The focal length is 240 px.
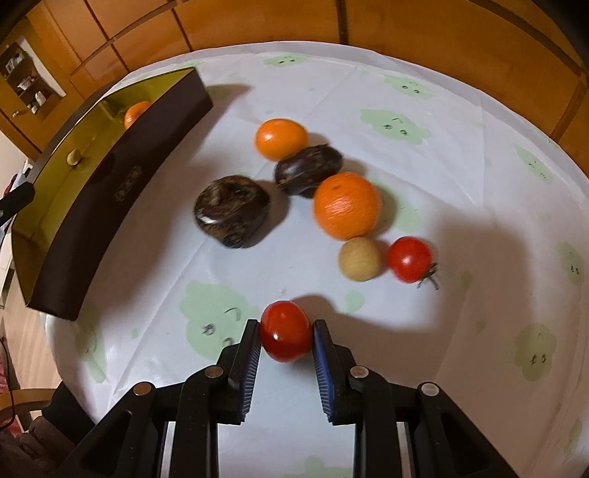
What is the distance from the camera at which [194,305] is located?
13.6cm

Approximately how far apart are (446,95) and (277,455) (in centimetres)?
38.1

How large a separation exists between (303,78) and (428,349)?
0.951 ft

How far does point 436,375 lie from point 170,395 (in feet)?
0.44

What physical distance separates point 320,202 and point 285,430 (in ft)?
0.42

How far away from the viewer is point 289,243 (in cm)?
14.8

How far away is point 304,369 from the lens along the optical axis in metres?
0.12

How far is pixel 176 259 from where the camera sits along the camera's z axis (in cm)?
15.2

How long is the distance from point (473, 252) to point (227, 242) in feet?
0.54

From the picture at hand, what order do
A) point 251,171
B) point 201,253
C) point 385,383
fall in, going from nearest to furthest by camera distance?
point 385,383 < point 201,253 < point 251,171

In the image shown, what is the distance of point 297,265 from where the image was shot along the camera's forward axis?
5.57 inches

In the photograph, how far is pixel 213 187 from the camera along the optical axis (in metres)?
0.14

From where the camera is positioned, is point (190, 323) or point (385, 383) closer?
point (385, 383)

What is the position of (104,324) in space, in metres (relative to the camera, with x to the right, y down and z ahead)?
(-0.149, 0.063, 0.134)

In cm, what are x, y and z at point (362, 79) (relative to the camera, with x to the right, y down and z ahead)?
(8.1, -19.1, 22.9)

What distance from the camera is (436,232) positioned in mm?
142

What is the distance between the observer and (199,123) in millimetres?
218

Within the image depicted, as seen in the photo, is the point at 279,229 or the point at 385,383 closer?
the point at 385,383

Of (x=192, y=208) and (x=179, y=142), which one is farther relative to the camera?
(x=179, y=142)

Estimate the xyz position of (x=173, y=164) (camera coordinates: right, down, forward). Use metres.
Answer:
(-0.112, -0.073, 0.195)

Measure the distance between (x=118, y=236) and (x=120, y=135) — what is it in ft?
0.66

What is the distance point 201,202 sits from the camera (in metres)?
0.14

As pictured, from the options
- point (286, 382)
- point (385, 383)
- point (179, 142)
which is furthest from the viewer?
point (179, 142)
